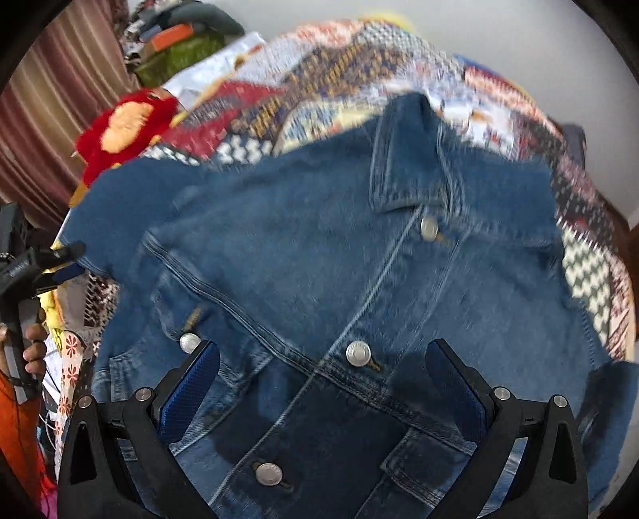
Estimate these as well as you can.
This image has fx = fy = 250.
[request] Find the depth of the point at [278, 399]. Round it.
[reply] That's 14 cm.
[request] Find the depth of the patterned bedspread at [328, 75]. Round it.
[reply] That's 33 cm.
[request] Find the depth of the point at [262, 282]. Round it.
[reply] That's 17 cm.
[request] Find the depth of the point at [357, 409]. Round it.
[reply] That's 13 cm.
[request] Find the depth of the blue denim jacket at [319, 256]. Round it.
[reply] That's 17 cm.
[request] Find the depth of the point at [450, 365]. Round it.
[reply] That's 9 cm.
